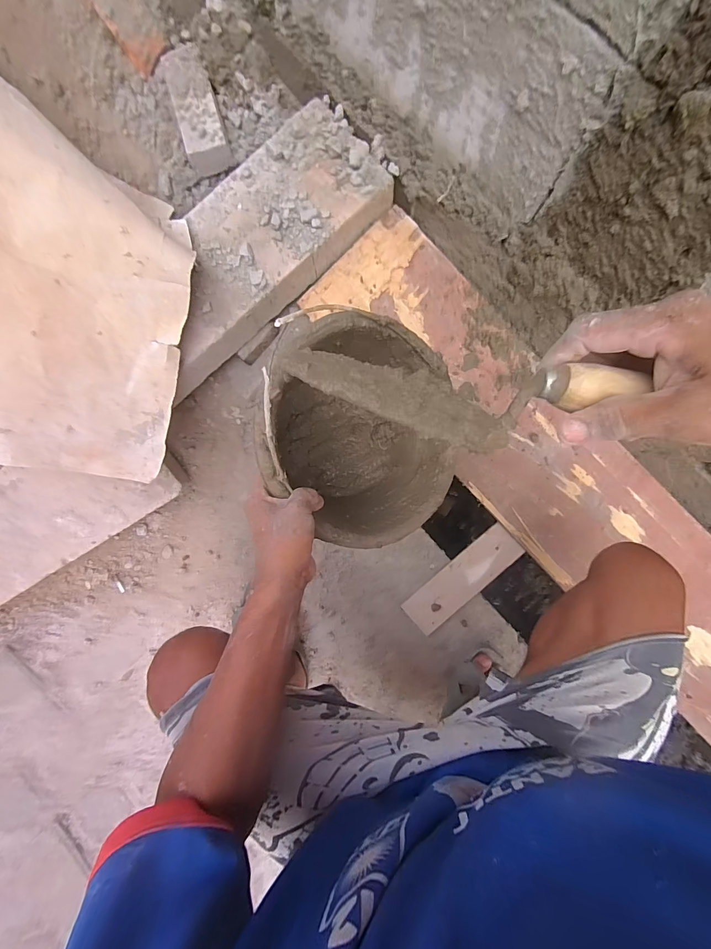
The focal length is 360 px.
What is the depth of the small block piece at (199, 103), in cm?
65.7
